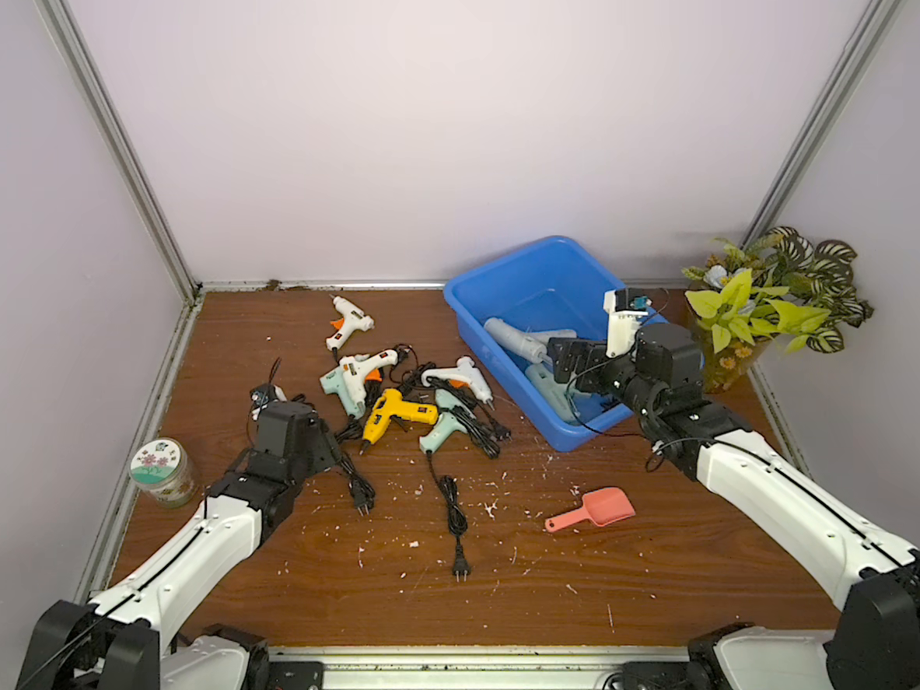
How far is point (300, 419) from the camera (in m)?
0.691
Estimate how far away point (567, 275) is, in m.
1.145
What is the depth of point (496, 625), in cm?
81.0
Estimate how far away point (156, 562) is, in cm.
50.5
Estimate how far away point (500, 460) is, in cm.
97.5
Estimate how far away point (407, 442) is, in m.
0.993
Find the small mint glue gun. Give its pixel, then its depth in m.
(449, 422), 0.995 m
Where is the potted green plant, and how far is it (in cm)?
(736, 298), 87.2 cm
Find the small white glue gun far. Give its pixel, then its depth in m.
(353, 318), 1.173 m
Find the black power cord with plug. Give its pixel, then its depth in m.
(457, 521), 0.897 m
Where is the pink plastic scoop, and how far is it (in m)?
(610, 504), 0.912 m
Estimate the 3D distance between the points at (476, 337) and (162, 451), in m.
0.550
